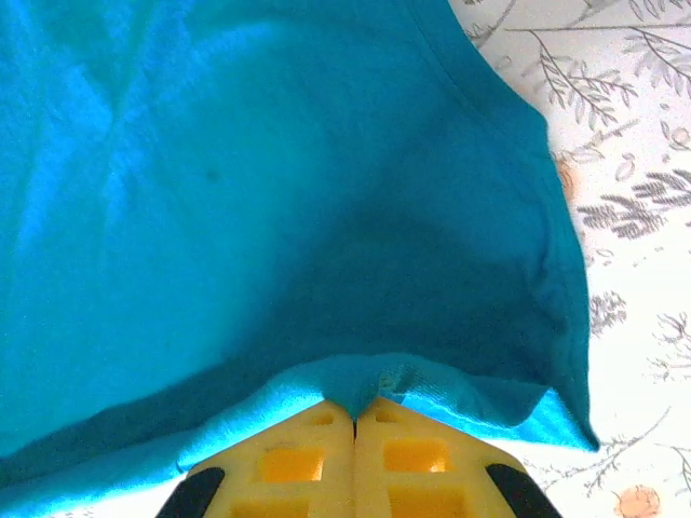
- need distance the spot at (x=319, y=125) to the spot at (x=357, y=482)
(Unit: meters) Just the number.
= 0.178
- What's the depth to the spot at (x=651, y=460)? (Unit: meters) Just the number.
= 0.200
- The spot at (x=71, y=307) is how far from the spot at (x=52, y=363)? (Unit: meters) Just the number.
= 0.048
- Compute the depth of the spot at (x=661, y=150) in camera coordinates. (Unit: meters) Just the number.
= 0.175
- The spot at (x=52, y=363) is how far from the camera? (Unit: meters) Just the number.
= 0.285
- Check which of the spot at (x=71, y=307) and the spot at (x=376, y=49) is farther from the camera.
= spot at (x=71, y=307)
